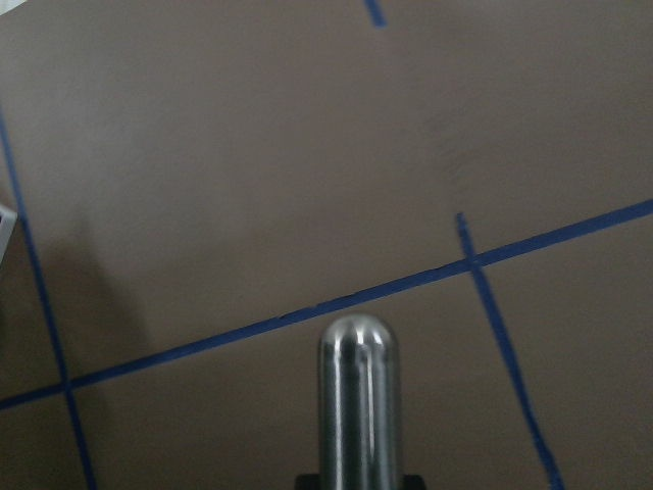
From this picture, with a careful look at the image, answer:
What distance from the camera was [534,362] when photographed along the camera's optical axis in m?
0.346

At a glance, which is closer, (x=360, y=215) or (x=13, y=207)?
(x=360, y=215)

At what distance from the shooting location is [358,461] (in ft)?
0.360

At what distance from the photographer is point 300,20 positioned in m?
0.406

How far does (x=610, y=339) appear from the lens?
1.095ft

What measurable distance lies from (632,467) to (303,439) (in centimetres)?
24.0

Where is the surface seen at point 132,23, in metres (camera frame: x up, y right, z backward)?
(0.214, -0.186, -0.452)

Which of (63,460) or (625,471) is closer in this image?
(625,471)

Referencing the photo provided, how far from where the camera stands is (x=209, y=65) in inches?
16.85

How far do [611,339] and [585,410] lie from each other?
0.054 m

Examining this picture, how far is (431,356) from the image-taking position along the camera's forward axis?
36.6cm

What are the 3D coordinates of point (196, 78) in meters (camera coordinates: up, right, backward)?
(0.154, -0.119, -0.431)

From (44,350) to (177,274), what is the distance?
166mm

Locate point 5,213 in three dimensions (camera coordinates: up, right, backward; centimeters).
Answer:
(3.4, -32.2, -47.3)

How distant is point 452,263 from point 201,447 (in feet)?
0.877

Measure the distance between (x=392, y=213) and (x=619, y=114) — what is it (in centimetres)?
17.6

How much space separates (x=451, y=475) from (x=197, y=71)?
1.313 ft

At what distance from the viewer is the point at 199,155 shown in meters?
0.427

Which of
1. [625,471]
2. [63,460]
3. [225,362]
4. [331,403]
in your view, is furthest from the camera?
[63,460]

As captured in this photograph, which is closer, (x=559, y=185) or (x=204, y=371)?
(x=559, y=185)

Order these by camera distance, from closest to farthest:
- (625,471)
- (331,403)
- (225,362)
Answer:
1. (331,403)
2. (625,471)
3. (225,362)

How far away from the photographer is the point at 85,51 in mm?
466

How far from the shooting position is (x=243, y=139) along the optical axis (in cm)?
41.6
